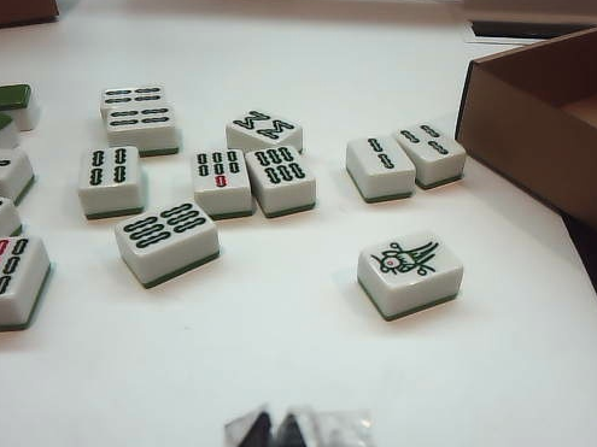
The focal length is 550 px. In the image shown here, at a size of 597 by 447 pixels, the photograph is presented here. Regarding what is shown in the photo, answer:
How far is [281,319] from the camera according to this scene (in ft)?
0.88

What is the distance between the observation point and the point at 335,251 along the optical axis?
0.31 m

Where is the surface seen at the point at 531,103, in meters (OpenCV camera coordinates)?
(0.139, -0.072, 0.321)

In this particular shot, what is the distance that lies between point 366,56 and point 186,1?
24.6 centimetres

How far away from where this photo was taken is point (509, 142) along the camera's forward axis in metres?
0.35

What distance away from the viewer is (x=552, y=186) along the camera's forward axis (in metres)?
0.33

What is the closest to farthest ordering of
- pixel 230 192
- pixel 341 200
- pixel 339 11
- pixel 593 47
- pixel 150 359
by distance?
pixel 150 359
pixel 230 192
pixel 341 200
pixel 593 47
pixel 339 11

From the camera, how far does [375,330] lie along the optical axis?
0.859 ft

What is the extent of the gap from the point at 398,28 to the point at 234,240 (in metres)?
0.38

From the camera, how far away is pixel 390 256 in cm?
27.0

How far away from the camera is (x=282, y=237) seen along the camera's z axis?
12.41 inches

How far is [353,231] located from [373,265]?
0.185 feet

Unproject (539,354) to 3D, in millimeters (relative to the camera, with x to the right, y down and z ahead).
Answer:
(112, 61, 250)

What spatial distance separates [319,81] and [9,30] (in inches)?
12.87

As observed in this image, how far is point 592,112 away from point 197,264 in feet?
1.10

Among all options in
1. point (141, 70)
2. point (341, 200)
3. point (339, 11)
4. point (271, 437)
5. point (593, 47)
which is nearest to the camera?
point (271, 437)

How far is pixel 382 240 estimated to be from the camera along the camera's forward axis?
31.3 centimetres

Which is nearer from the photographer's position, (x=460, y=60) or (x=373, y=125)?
(x=373, y=125)

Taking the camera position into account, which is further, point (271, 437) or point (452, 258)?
point (452, 258)

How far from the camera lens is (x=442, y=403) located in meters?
0.23

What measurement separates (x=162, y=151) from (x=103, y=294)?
132mm

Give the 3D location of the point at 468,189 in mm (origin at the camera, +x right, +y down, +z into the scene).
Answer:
(111, -22, 352)
